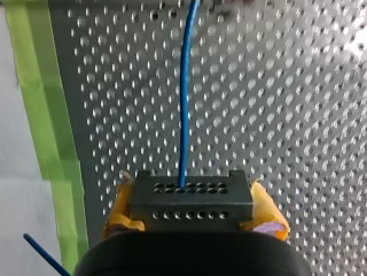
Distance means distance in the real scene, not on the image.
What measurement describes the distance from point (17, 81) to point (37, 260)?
0.246 m

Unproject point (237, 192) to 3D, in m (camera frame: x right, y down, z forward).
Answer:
(0.018, 0.018, 0.116)

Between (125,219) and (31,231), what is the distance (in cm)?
40.6

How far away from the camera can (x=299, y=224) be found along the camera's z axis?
0.420 metres

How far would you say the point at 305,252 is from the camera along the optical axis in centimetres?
43.2

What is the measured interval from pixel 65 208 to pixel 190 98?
215mm

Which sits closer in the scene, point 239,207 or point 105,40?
point 239,207

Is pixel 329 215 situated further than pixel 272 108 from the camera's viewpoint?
Yes

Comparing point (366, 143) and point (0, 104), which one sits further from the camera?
point (0, 104)

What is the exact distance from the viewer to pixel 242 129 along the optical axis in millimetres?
396

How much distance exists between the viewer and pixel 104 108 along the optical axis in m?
0.403

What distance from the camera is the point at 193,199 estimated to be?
0.113 m

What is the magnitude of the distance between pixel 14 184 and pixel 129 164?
0.512 ft

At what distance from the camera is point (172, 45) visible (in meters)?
0.376

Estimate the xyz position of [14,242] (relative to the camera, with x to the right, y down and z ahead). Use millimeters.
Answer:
(-233, 143, 474)

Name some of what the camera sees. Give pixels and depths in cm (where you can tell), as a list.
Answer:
- blue cable (184, 104)
- green tape (39, 104): 40.9 cm
- table (312, 115): 38.4 cm
- black connector (191, 191): 11.8 cm

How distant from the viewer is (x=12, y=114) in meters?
0.415

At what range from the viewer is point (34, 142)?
1.385 ft
